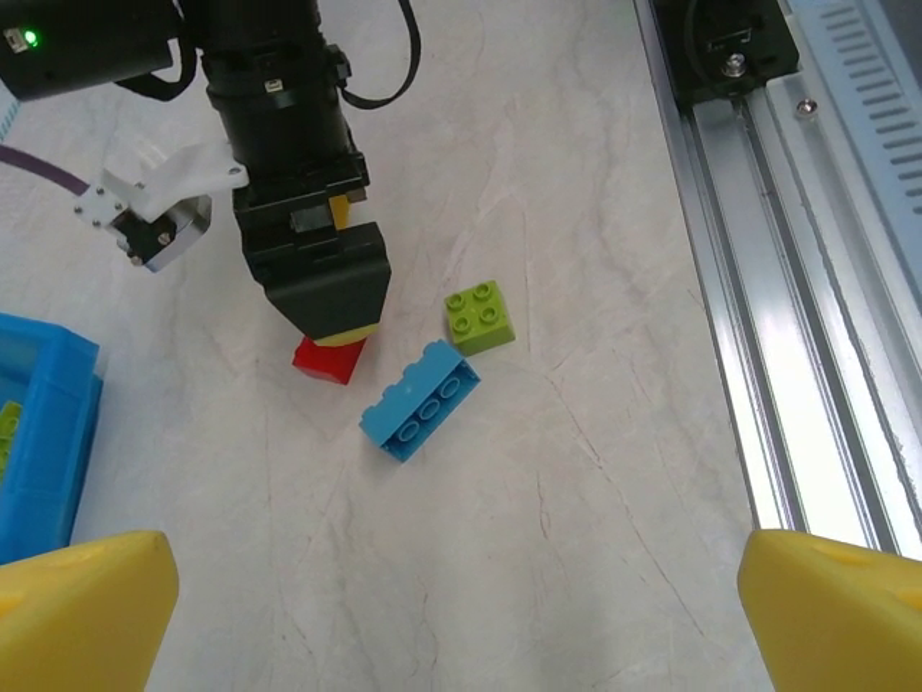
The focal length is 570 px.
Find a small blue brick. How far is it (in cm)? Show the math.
Location: (437, 382)
Endpoints: (377, 445), (460, 357)
Apparent size = √((460 − 377)² + (445 − 357)²) = 121 px
Physical size ≈ 6.2 cm
Depth = focal length × physical size ÷ apparent size = 570 × 6.2 ÷ 121 = 29.2 cm
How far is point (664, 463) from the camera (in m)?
0.27
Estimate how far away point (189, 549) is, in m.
0.34
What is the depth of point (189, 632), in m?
0.31
